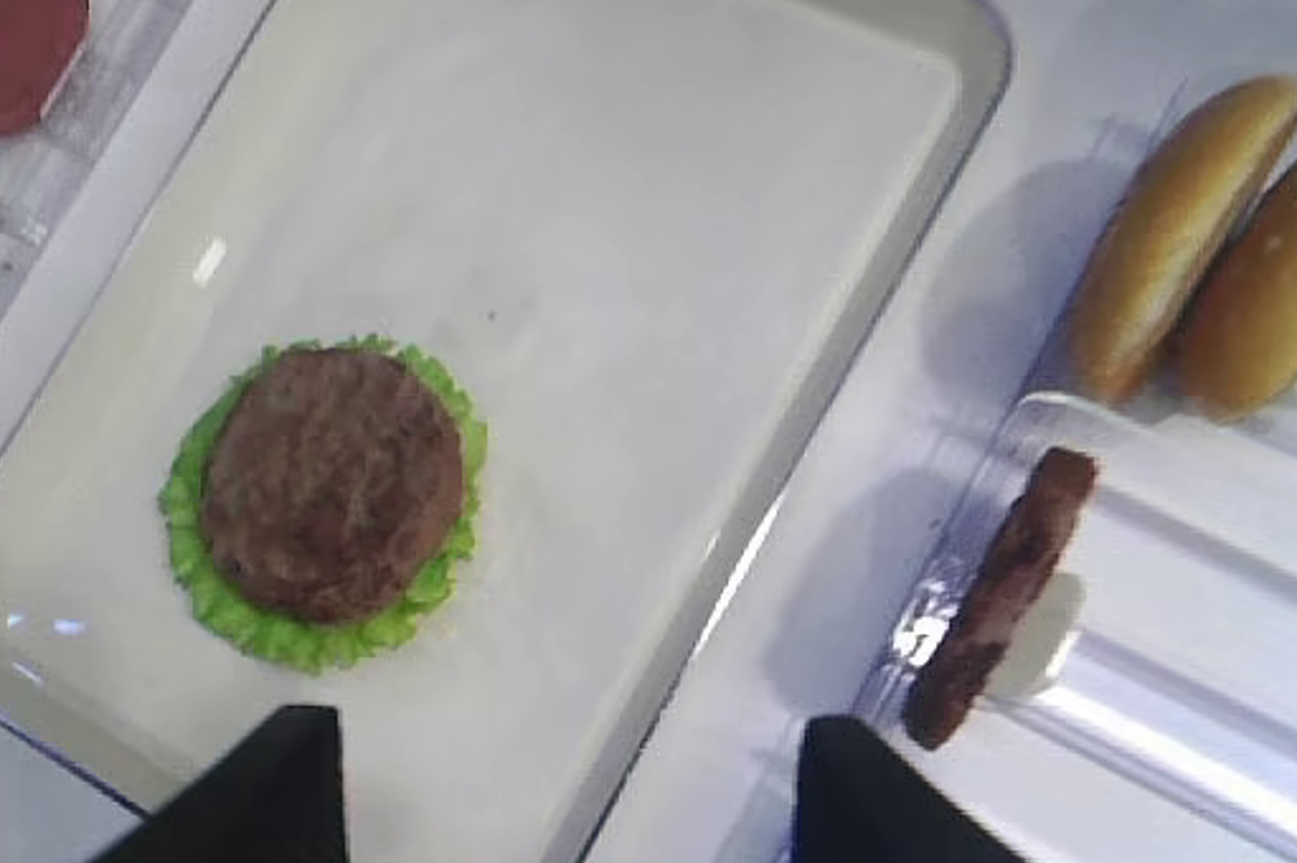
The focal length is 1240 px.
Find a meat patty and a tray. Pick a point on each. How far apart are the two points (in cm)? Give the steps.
Meat patty: at (333, 493), depth ≈ 40.1 cm
Tray: at (569, 209), depth ≈ 44.5 cm
Difference in the image plane ≈ 12.8 cm
Depth difference = 44.5 - 40.1 = 4.4 cm
Straight-line distance = sqrt(difference in the image plane^2 + depth difference^2) = sqrt(12.8^2 + 4.4^2) = 13.5 cm
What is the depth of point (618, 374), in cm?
43.0
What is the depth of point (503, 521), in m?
0.43
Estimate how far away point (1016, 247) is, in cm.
41.6
